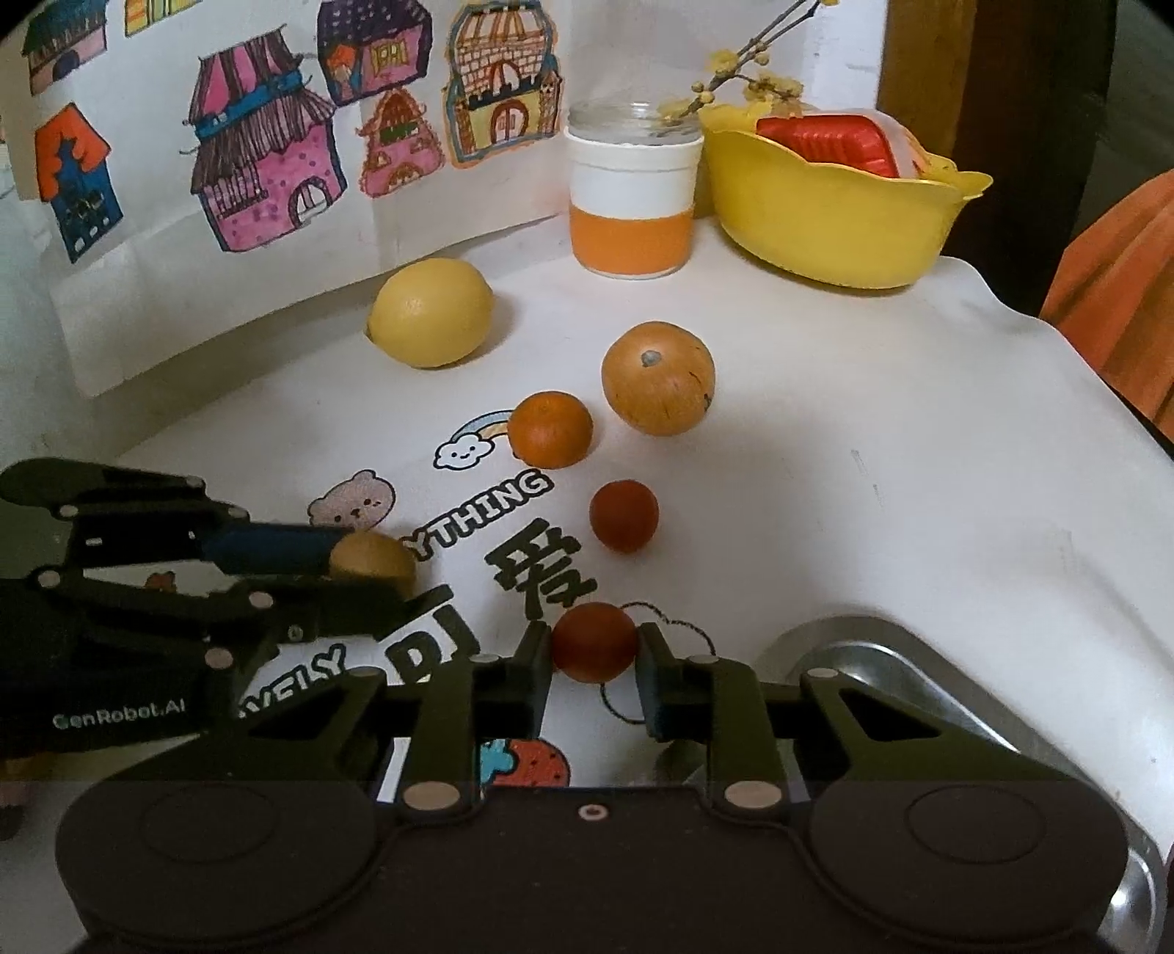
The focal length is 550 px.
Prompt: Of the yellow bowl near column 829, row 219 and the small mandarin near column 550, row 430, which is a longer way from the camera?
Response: yellow bowl

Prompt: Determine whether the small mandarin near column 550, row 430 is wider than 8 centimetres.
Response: Nope

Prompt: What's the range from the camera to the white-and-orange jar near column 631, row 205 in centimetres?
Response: 28.3

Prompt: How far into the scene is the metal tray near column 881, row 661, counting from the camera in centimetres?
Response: 15.2

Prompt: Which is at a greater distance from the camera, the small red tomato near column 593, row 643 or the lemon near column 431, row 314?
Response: lemon

